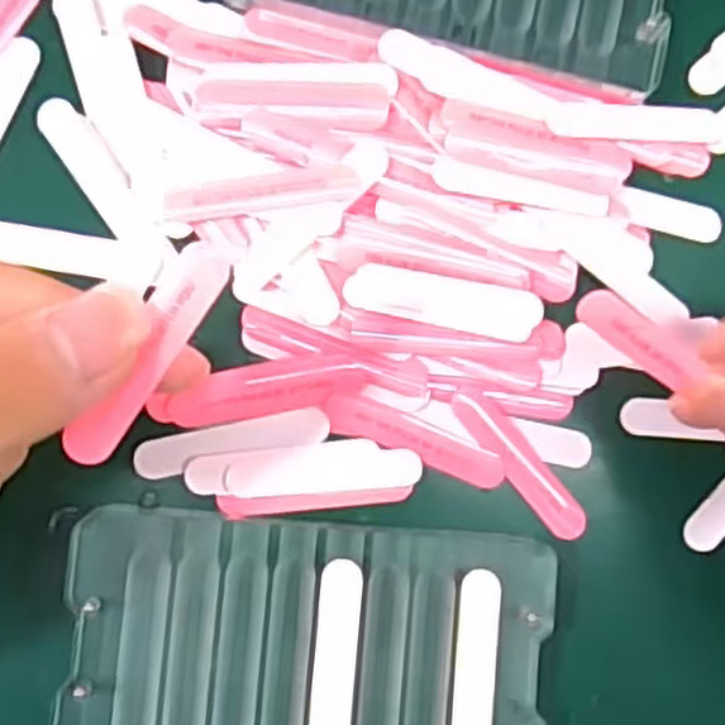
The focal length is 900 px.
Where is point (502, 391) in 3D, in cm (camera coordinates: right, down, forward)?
(3.8, 0.8, 24.2)

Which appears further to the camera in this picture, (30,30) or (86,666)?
(30,30)

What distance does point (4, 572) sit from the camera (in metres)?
0.229

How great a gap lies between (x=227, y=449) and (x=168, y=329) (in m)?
0.065

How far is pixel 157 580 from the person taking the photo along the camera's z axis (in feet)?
0.724

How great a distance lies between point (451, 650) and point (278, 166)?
0.133 meters

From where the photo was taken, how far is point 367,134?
24.0 centimetres

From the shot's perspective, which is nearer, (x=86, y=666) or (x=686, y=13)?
(x=86, y=666)

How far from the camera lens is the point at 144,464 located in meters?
0.234

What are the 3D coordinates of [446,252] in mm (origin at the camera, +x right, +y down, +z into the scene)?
(22, -29, 242)

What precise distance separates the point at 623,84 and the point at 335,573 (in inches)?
6.12

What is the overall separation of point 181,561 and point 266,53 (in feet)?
0.442

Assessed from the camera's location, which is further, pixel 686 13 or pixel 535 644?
pixel 686 13

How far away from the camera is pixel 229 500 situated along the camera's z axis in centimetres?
23.2

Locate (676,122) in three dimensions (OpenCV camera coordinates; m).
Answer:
(0.089, -0.068, 0.258)

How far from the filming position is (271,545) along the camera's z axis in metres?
0.225

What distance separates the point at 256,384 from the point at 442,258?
60 millimetres

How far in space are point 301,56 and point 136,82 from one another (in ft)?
0.146

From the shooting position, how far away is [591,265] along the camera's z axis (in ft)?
0.821

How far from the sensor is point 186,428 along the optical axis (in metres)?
0.236

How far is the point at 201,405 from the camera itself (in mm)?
236
